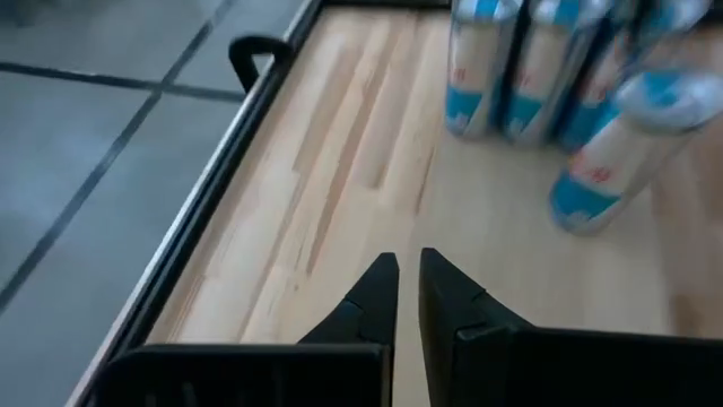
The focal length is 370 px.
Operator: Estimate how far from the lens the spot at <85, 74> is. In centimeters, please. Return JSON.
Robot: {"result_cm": 214}
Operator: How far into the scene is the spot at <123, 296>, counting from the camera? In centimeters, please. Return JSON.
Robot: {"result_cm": 135}
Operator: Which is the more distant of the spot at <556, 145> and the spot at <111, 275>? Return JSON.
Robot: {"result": "spot at <111, 275>"}
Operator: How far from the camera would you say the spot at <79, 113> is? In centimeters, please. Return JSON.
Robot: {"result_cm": 195}
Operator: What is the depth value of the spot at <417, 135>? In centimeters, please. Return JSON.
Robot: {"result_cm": 45}
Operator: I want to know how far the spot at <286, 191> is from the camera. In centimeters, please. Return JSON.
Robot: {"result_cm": 43}
